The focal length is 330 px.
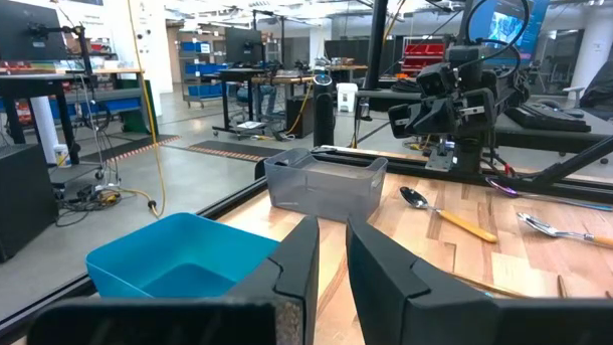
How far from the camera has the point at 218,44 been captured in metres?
5.92

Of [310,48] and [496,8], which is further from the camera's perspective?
[310,48]

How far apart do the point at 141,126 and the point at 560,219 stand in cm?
502.8

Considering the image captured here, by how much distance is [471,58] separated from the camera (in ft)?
1.85

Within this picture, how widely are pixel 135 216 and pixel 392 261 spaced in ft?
8.96

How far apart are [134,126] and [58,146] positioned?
5.106 ft

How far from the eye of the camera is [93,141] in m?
3.57

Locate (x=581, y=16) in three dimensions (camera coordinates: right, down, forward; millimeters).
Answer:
(3425, -1943, 4058)

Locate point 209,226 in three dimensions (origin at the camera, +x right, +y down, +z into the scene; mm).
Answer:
(-116, 65, 387)

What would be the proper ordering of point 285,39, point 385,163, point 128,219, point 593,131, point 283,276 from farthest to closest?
1. point 285,39
2. point 128,219
3. point 593,131
4. point 385,163
5. point 283,276

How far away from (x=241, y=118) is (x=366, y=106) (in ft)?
13.84

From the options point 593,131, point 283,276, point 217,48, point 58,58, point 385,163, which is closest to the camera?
point 283,276

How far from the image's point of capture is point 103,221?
7.702 ft

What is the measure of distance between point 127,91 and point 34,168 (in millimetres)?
2291

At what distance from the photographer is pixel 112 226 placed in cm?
228.5

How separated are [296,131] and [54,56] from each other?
282.3cm

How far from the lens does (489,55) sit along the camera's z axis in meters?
0.59

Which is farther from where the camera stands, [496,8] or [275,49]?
[275,49]

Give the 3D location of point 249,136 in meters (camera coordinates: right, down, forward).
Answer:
(-0.841, -0.534, 4.802)

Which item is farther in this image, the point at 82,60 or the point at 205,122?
the point at 205,122

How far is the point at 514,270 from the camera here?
16.12 inches

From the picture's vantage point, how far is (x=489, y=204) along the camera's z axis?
59.7 cm

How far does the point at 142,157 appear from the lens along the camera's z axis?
3850 mm
